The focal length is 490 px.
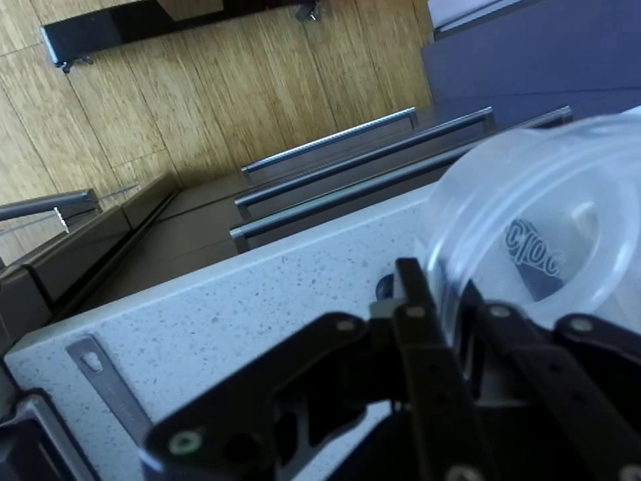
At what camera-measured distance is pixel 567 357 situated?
3.92 inches

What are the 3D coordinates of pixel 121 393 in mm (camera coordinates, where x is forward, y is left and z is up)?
(372, 149, -115)

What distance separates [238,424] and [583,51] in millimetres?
742

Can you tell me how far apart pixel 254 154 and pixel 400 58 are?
17.57 inches

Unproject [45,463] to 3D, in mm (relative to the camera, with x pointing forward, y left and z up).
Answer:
(351, 193, -157)

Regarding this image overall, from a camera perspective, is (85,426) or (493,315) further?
(85,426)

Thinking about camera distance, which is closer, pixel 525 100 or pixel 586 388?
pixel 586 388

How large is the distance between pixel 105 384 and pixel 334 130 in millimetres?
990

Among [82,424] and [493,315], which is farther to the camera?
[82,424]

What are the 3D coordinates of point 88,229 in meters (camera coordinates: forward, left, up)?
(0.599, 0.279, 0.013)

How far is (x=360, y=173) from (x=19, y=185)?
999mm

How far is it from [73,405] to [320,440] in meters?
0.32

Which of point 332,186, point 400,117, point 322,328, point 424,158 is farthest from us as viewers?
point 400,117

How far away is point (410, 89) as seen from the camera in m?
1.26

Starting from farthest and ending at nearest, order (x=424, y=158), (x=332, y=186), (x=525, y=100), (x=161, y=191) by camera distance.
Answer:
(x=161, y=191) → (x=525, y=100) → (x=332, y=186) → (x=424, y=158)

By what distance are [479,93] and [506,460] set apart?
1010 millimetres

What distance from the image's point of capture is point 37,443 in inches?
13.74

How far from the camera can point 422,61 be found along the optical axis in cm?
124.7

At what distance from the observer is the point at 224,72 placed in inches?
46.60

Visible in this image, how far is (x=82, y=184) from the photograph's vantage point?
3.982ft

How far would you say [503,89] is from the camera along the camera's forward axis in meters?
0.89

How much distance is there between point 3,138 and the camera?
116.5cm

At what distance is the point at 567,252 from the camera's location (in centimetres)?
22.6
